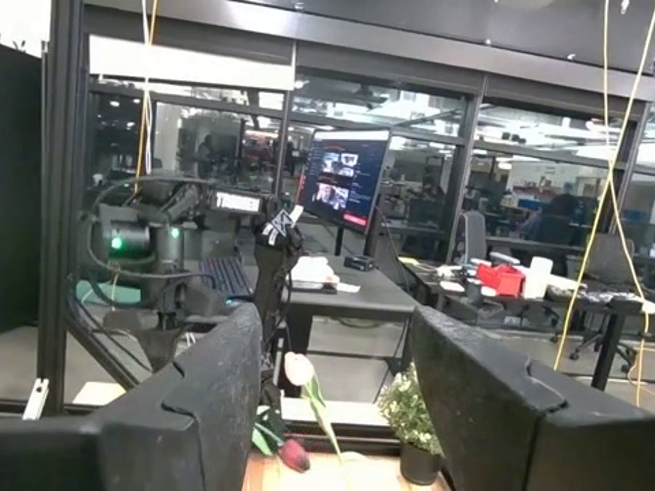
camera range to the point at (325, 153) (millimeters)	1594
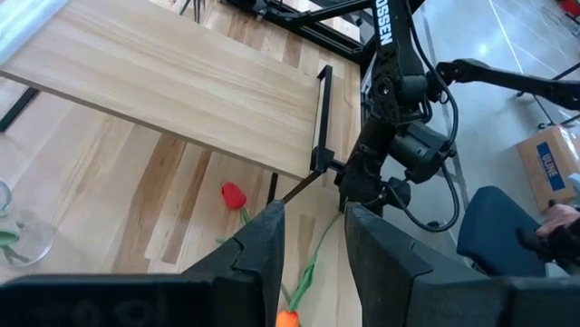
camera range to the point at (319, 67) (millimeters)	758
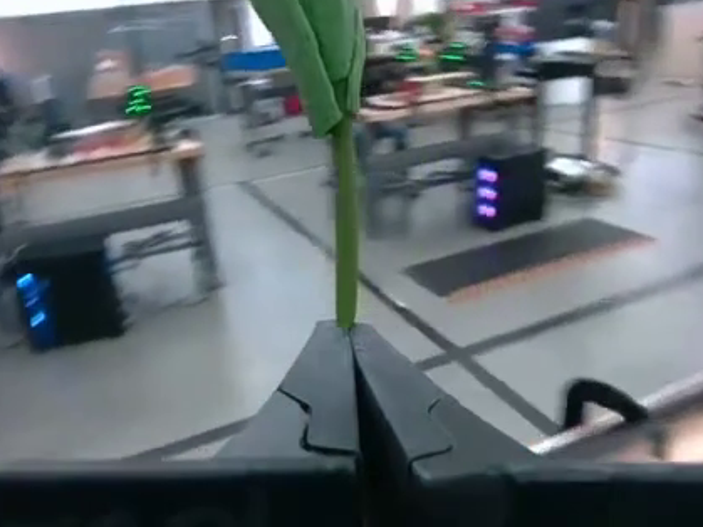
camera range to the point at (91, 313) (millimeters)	2598
